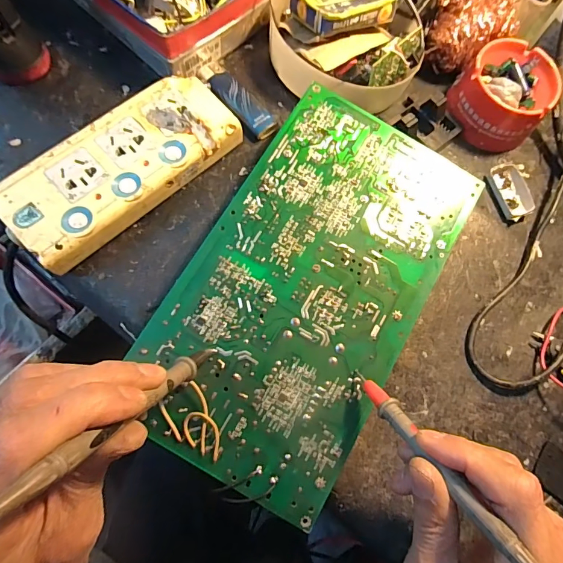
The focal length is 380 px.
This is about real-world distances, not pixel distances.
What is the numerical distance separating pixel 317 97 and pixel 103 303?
0.225 metres

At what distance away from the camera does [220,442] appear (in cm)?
24.4

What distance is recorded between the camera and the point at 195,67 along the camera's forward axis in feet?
1.092

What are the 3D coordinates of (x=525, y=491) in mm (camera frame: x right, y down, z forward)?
(106, 91, 158)

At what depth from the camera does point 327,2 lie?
1.024ft

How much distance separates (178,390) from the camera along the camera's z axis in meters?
0.252

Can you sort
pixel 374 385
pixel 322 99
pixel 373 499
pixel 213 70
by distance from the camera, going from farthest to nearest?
pixel 213 70, pixel 322 99, pixel 373 499, pixel 374 385

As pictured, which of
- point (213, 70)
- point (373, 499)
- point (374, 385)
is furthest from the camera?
point (213, 70)

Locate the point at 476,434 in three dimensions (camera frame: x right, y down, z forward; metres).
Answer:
(0.149, 0.117, 0.283)

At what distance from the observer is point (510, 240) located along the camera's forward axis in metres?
0.327

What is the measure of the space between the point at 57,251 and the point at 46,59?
0.594 ft

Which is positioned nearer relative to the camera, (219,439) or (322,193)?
(219,439)

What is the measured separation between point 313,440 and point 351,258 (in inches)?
4.96

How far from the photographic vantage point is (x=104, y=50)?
0.345 meters

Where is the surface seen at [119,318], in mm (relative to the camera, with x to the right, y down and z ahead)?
(-119, 28, 294)

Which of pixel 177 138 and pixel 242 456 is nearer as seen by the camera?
pixel 242 456

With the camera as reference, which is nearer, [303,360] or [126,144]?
[303,360]

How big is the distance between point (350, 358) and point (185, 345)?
0.362ft

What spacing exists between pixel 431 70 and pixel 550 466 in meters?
0.366

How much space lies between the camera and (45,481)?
13.6 centimetres

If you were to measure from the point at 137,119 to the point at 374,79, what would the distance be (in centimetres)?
19.3

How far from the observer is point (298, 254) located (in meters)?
0.273

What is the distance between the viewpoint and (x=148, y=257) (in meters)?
0.301
